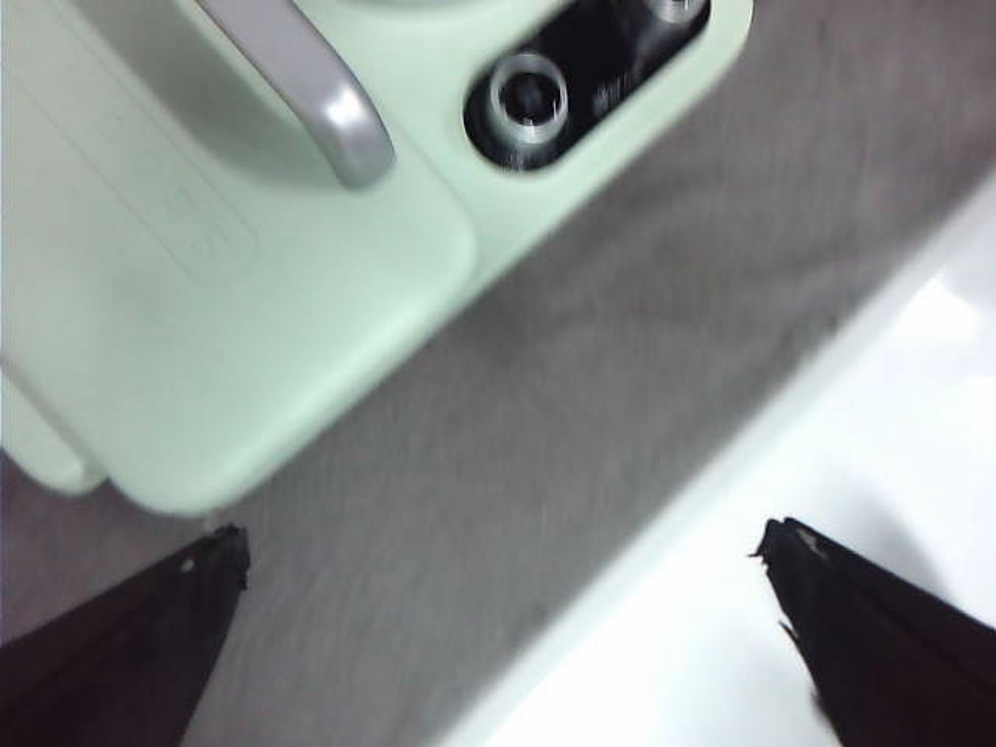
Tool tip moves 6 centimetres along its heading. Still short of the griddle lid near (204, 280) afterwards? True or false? True.
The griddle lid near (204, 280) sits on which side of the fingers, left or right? Left.
